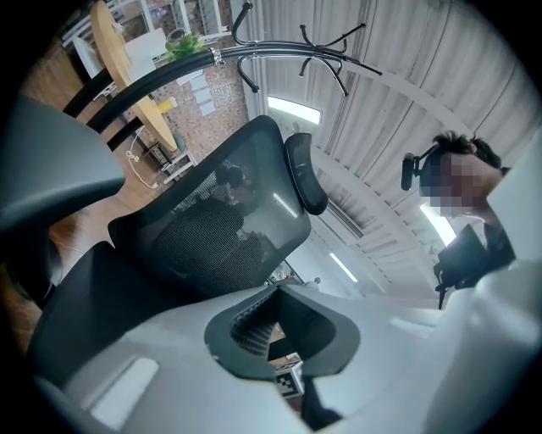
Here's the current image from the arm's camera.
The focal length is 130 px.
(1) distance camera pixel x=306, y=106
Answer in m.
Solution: 1.321 m
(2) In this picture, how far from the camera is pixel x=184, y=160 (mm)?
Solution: 2132 mm
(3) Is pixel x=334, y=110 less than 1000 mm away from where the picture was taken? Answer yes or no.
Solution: no
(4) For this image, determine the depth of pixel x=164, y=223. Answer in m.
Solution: 0.208 m
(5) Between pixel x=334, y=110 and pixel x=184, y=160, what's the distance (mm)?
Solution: 2827 mm
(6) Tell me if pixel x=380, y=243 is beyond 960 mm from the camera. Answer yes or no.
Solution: yes
